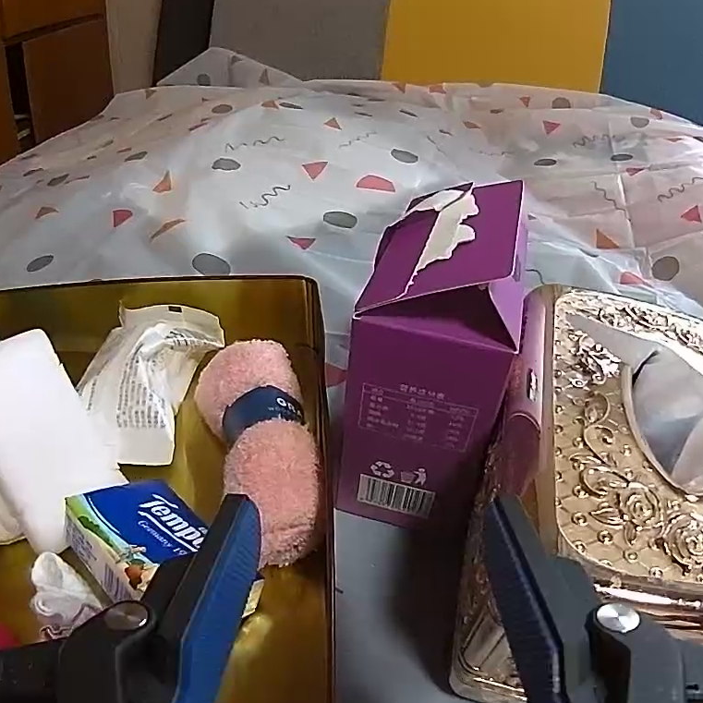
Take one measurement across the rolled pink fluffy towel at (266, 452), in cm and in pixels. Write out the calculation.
True span ≈ 4.1 cm
Edges: (223, 467), (314, 437)
Apparent span = √((314 − 223)² + (467 − 437)²) = 96 px
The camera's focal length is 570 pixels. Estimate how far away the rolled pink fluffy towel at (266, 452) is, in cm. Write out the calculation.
Distance = focal length × true span / apparent span = 570 × 4.1 / 96 = 24.3 cm
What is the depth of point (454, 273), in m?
0.192
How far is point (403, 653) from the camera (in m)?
0.215
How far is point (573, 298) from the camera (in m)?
0.251
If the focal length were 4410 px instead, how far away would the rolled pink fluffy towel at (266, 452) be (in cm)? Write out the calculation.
Distance = focal length × true span / apparent span = 4410 × 4.1 / 96 = 188.3 cm
